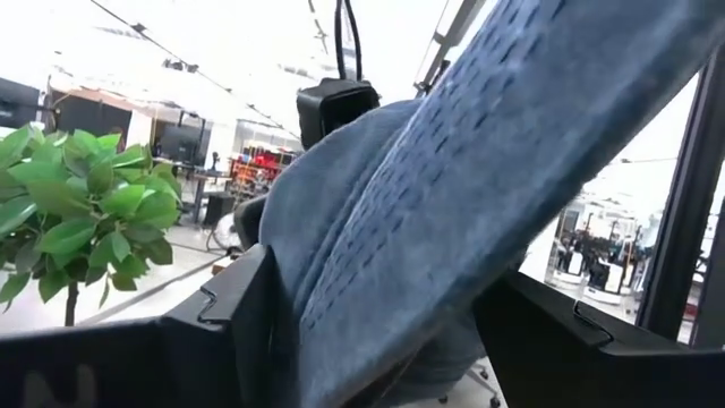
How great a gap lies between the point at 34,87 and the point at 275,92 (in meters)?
2.322

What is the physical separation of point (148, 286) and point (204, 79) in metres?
2.487

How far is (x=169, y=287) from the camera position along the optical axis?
10.145 ft

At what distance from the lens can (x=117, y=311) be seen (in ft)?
8.416

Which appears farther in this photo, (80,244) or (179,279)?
(179,279)

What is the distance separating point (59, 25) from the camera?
346.1 centimetres

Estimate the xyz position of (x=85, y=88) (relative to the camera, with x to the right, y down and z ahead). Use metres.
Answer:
(-2.850, -1.208, 3.694)

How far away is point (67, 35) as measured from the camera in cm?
351.4

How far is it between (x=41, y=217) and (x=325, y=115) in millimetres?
273

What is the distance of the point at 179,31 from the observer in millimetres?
3809

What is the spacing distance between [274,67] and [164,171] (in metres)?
4.378

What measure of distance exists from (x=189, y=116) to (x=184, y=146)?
14.49 inches

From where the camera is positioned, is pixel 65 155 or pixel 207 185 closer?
pixel 65 155

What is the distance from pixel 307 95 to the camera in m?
0.260

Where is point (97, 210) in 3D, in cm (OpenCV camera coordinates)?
(-24.1, 0.2, 32.7)

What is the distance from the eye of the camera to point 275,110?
4.596 metres

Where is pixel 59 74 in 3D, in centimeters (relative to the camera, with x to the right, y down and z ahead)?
(-300.0, -130.8, 355.8)

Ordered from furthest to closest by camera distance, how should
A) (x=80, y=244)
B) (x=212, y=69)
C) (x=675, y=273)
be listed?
(x=212, y=69) → (x=675, y=273) → (x=80, y=244)

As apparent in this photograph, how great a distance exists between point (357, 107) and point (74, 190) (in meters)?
0.266

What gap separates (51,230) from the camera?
0.315 metres

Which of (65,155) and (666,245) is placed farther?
(666,245)

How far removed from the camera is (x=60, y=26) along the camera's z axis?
11.378 ft

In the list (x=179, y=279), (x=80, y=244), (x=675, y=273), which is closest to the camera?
(x=80, y=244)
